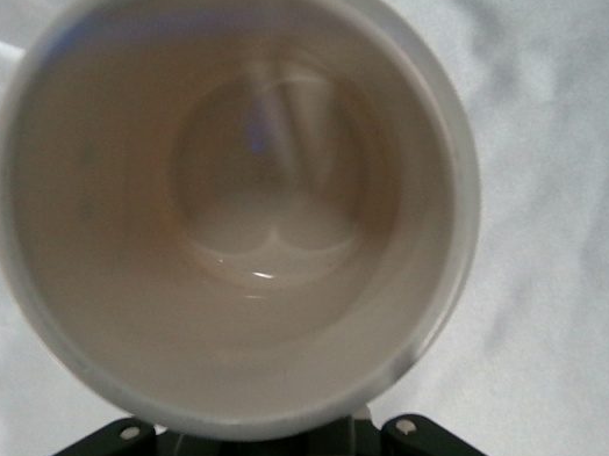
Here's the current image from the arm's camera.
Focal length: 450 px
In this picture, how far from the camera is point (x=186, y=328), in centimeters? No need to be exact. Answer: Approximately 12 cm.
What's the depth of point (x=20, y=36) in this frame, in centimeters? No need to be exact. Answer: Approximately 23 cm.
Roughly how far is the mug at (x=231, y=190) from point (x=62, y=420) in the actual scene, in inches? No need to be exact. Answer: Approximately 7 in.
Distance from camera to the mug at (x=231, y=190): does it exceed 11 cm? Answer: Yes.
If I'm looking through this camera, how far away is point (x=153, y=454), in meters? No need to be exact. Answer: Approximately 0.11 m.
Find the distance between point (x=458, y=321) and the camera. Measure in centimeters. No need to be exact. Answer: Approximately 24 cm.
